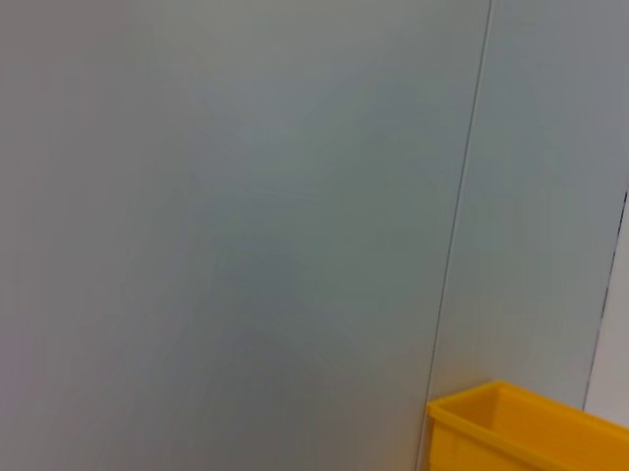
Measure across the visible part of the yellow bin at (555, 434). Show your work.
Physical span: about 18.2 cm
Edge pixels: (433, 425), (617, 425)
Span in pixels = 617 - 433 = 184 px
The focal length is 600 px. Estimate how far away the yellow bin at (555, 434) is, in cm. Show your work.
Distance from the camera = focal length * physical span / span in pixels = 600 * 18.2 / 184 = 59.3 cm
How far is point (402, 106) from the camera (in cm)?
48.0
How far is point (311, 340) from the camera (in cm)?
46.1
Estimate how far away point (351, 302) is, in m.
0.484
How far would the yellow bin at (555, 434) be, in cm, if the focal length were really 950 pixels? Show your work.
Distance from the camera = focal length * physical span / span in pixels = 950 * 18.2 / 184 = 94.0 cm
